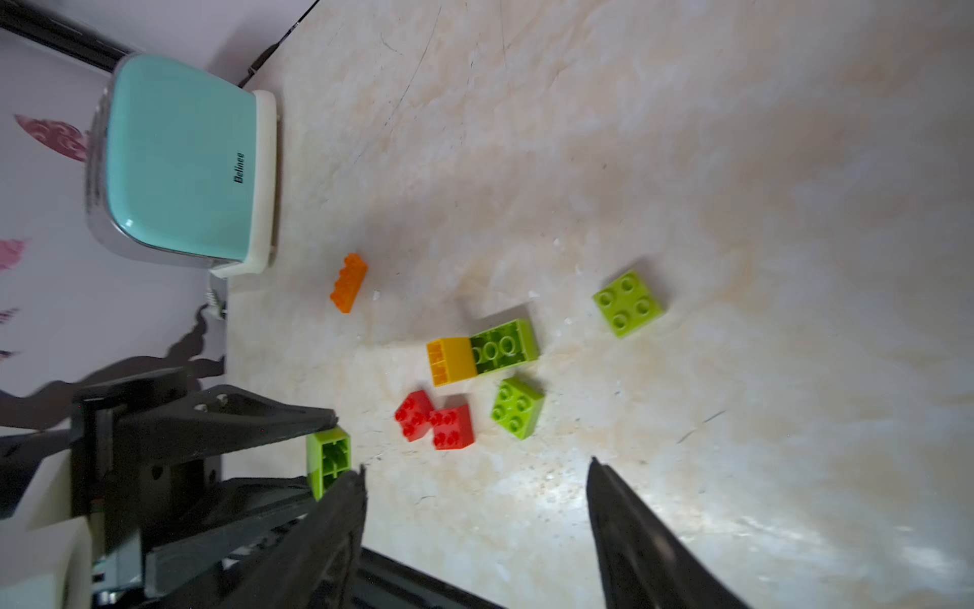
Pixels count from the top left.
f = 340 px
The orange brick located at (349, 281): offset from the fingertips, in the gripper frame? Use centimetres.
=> Move the gripper 15.3cm to the left, 8.3cm down and 30.7cm forward.
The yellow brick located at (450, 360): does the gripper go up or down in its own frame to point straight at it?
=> For pointing at the yellow brick located at (450, 360), the required vertical shift in the end effector's frame is down.
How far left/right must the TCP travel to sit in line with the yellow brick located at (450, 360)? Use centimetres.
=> Best guess: 2.1cm to the left.
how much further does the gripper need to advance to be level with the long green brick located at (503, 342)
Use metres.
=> 0.164m.
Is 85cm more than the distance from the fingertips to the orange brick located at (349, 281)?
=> Yes
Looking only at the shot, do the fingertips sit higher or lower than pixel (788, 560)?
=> The fingertips are higher in the shot.
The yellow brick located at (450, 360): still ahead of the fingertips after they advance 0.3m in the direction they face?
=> No
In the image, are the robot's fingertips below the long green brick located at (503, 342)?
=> Yes.
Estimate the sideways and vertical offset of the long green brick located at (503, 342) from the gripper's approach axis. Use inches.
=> You'd move 0.8in to the right and 2.6in down.
